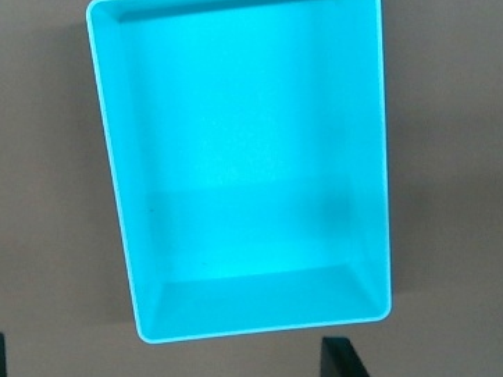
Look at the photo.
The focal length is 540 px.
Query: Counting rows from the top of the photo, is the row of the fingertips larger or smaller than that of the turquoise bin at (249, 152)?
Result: Larger.
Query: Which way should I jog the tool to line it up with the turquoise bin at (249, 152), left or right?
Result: Right.
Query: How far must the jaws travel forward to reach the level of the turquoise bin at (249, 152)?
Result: 15.7 inches.
